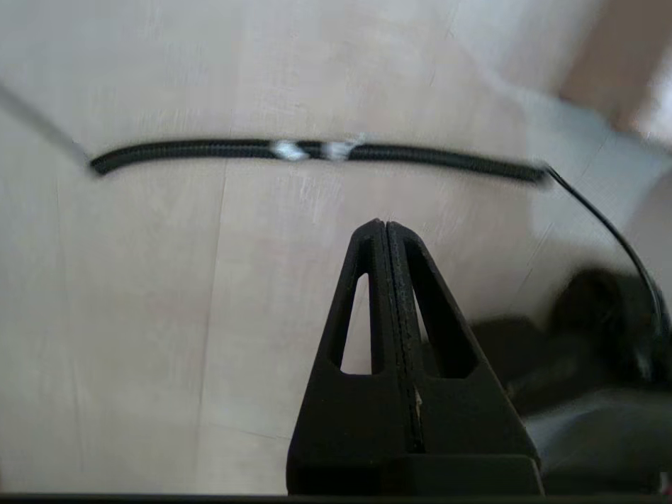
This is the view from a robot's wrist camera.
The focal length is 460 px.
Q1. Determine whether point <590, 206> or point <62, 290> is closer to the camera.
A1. From the camera's viewpoint, the closer of point <590, 206> and point <62, 290> is point <590, 206>.

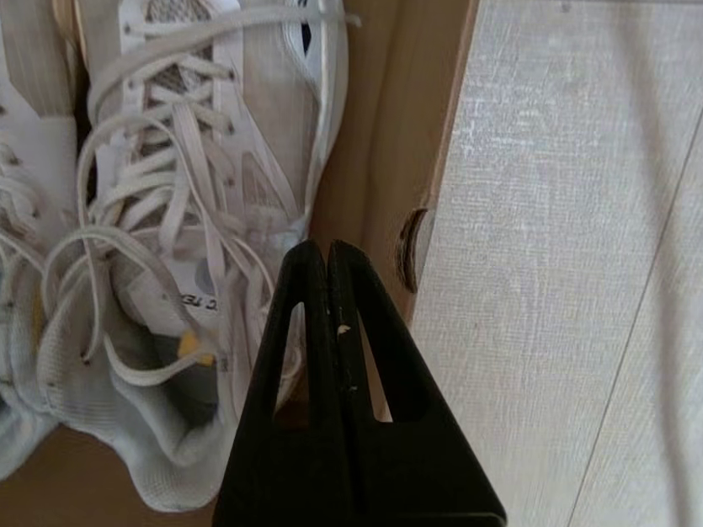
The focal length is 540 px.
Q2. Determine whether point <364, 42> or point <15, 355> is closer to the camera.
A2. From the camera's viewpoint, the closer of point <364, 42> and point <15, 355> is point <15, 355>.

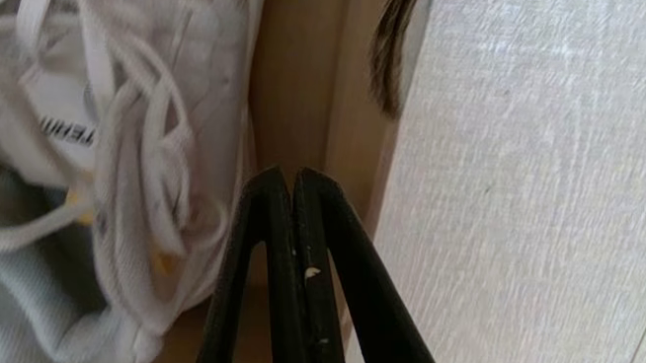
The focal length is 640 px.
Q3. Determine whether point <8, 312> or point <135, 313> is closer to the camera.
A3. From the camera's viewpoint, the closer of point <8, 312> and point <135, 313> is point <135, 313>.

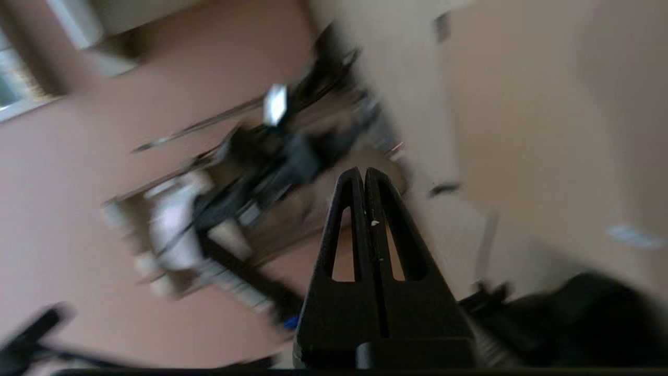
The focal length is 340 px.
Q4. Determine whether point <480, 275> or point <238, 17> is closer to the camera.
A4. From the camera's viewpoint, the closer of point <480, 275> and point <238, 17> is point <480, 275>.

